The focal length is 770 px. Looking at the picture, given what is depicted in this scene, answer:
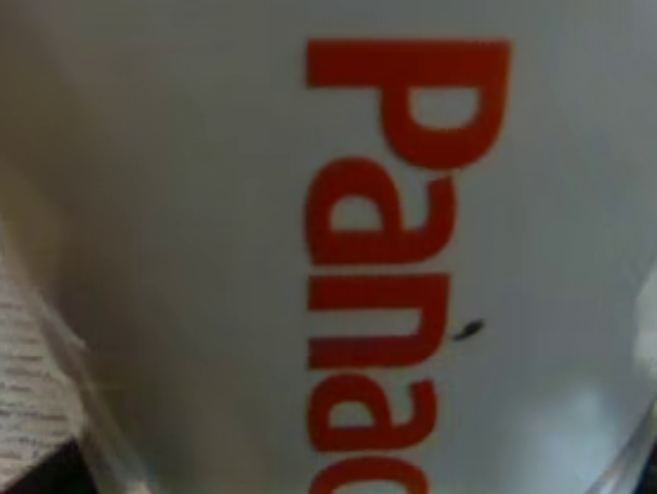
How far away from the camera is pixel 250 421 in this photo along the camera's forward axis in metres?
0.062

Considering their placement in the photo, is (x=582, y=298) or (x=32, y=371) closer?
(x=582, y=298)

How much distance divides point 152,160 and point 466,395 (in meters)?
0.030

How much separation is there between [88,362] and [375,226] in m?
0.026

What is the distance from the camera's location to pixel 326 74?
4.7 centimetres

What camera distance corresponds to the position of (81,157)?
0.052 m

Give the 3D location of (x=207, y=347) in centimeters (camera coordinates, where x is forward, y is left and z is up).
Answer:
(5.8, 0.9, -0.7)

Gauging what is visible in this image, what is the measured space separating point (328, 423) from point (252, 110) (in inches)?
1.04

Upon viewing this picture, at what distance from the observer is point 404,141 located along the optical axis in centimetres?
4.9

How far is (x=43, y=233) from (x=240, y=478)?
0.084ft

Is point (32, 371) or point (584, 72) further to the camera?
point (32, 371)

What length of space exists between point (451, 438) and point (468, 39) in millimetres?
33

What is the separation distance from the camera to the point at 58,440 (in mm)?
105

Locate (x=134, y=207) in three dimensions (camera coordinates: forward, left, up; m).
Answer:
(0.053, 0.013, 0.003)

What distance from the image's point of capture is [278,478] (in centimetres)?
6.5

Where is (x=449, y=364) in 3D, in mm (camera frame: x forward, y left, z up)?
(59, -9, -9)

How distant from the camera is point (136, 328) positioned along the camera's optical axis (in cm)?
5.8

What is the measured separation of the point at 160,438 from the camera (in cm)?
6.5

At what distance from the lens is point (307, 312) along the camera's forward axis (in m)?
0.056

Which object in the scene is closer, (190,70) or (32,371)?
(190,70)

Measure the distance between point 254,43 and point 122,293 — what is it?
22mm
